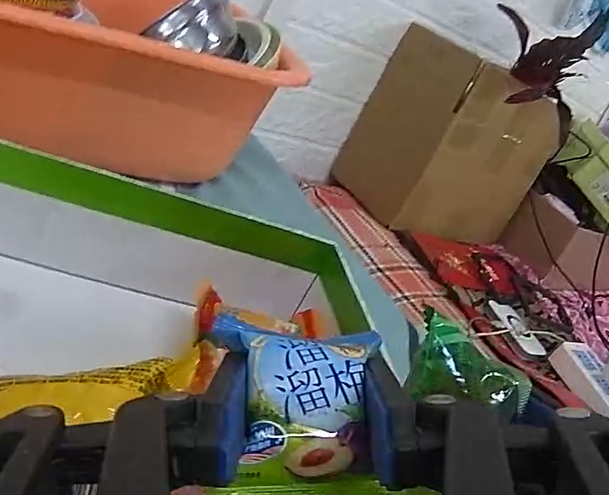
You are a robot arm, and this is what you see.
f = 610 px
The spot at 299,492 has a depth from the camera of 133 millimeters.
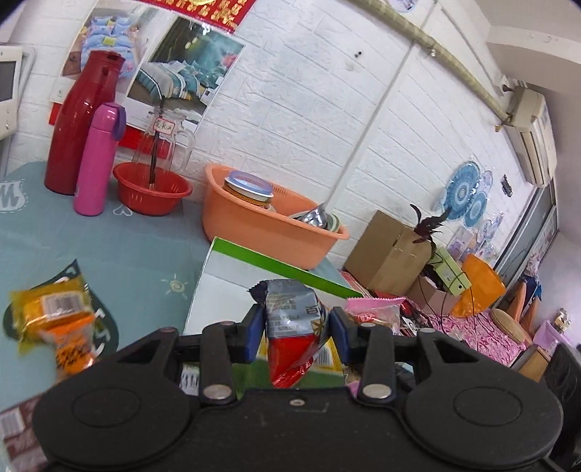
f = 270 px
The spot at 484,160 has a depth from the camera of 1043 millimeters.
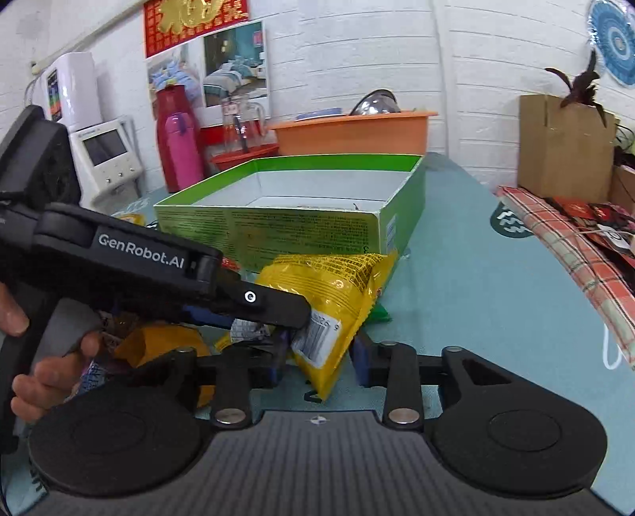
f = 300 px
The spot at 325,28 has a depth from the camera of 572 millimeters.
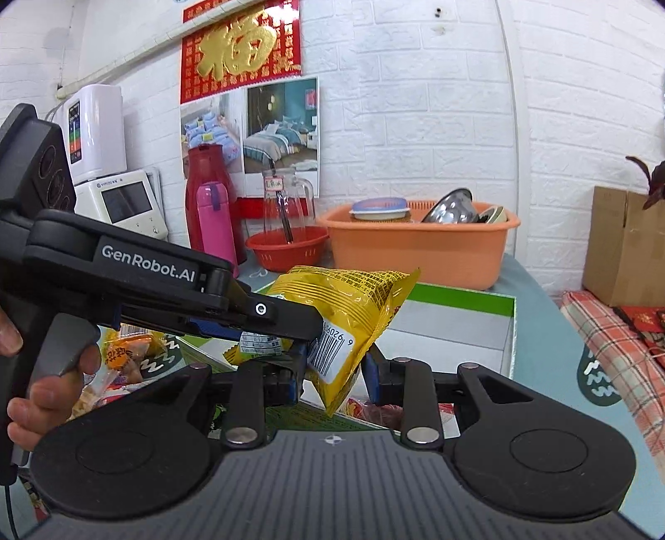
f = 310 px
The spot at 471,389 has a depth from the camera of 73 millimeters.
